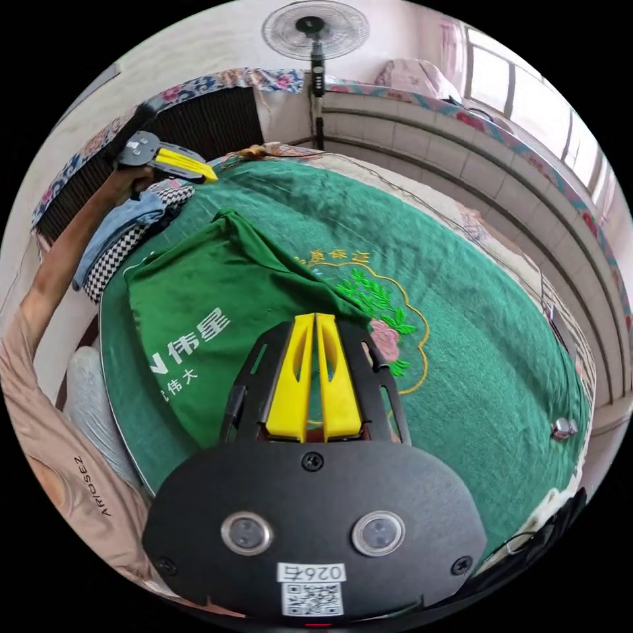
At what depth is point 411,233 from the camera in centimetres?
33.3

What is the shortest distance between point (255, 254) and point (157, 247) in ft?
1.223

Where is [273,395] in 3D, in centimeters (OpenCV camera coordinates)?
(-1.8, 3.0, 7.1)

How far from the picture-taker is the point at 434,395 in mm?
214

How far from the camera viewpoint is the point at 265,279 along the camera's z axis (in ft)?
0.961

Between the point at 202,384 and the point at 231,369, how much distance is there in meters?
0.055

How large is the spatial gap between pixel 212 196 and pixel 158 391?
2.007 ft

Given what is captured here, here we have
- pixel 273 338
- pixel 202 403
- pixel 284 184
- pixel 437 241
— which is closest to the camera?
pixel 273 338

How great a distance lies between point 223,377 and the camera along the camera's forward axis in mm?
237

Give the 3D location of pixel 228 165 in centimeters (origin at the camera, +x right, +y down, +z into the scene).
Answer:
(-39.0, -67.8, 58.4)

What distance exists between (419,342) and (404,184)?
0.542 metres

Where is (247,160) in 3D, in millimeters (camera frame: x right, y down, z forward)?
(-299, -685, 580)

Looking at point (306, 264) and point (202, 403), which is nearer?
point (202, 403)

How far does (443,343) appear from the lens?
246mm

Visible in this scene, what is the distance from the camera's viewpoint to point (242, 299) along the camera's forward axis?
0.283 metres

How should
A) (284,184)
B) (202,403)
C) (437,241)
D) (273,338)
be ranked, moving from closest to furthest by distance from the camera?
1. (273,338)
2. (202,403)
3. (437,241)
4. (284,184)

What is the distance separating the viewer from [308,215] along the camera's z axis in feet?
1.305

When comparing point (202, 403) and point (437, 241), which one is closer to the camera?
point (202, 403)

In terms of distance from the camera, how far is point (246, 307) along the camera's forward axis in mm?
278

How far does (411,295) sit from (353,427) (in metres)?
0.283

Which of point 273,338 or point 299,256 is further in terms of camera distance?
point 299,256

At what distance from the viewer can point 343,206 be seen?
0.379 meters

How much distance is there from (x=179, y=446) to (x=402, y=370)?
13.68 inches
